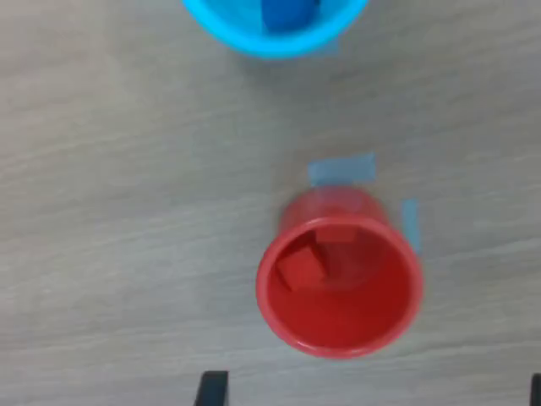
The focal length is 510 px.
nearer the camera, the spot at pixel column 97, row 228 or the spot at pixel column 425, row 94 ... the spot at pixel column 425, row 94
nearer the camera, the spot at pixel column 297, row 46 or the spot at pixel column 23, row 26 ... the spot at pixel column 297, row 46
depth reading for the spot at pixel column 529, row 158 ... 33.1 cm
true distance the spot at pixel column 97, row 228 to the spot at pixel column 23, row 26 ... 13.9 cm
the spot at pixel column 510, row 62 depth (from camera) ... 30.7 cm
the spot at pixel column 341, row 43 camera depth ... 30.9 cm
